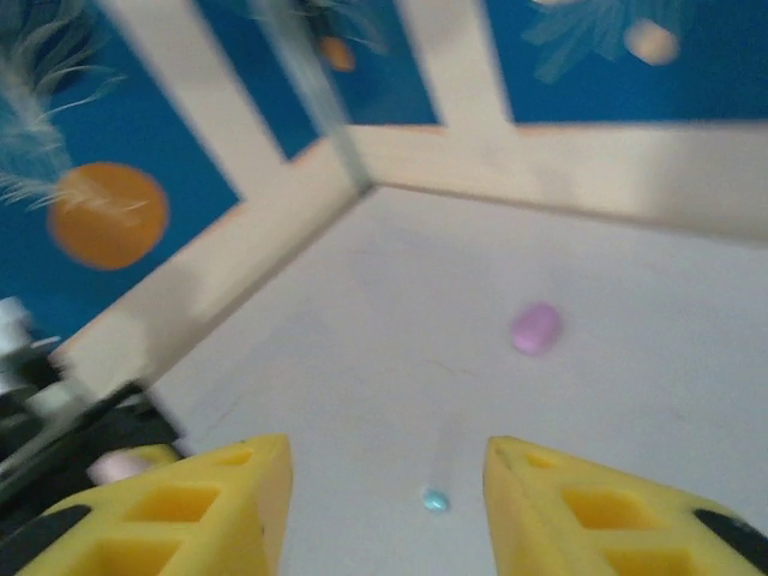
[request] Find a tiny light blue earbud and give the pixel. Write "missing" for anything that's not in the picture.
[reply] 435,501
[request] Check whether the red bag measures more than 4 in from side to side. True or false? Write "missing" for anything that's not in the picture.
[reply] missing
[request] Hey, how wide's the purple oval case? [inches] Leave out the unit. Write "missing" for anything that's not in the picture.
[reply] 2.4
